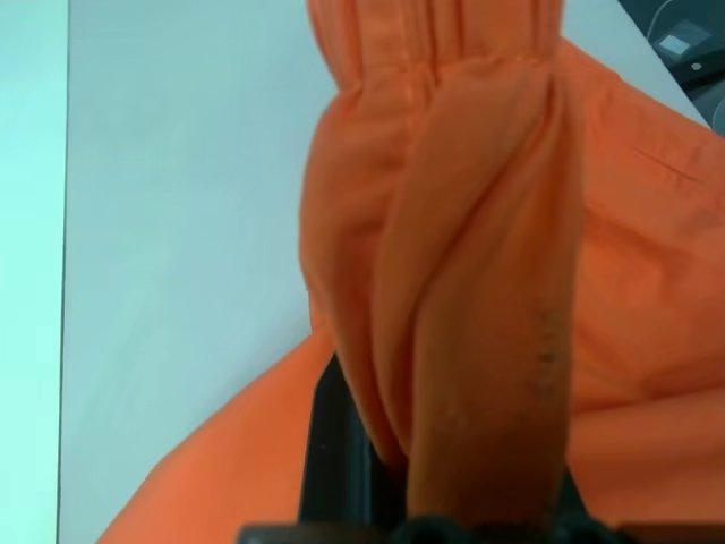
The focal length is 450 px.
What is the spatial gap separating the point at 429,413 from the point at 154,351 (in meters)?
0.210

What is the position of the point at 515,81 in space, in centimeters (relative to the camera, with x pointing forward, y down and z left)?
(7.2, -3.1, -2.5)

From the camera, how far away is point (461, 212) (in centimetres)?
7.1

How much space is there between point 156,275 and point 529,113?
23.7 centimetres

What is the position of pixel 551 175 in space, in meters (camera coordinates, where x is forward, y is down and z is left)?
(0.072, -0.016, -0.031)

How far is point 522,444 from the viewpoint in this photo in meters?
0.069

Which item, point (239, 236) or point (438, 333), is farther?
point (239, 236)

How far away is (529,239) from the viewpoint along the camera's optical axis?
0.234ft

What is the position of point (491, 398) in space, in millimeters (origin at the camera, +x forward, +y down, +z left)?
(69, 20, -21)

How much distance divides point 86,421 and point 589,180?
0.271 metres

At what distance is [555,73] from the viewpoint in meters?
0.074

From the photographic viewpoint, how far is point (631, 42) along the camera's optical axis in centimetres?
24.4

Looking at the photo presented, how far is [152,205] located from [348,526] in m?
0.262

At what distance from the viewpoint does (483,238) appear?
71 millimetres

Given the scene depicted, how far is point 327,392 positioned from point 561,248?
1.88 inches

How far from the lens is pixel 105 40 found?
0.342 meters

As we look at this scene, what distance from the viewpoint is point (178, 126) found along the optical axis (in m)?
0.295

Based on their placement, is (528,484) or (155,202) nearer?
(528,484)

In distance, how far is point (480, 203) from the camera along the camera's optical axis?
2.80 inches

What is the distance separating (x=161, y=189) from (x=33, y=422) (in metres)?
0.149

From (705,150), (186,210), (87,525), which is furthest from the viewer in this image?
(186,210)

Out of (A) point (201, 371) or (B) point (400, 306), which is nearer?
(B) point (400, 306)

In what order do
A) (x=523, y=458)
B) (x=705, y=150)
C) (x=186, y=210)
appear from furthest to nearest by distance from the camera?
(x=186, y=210) → (x=705, y=150) → (x=523, y=458)
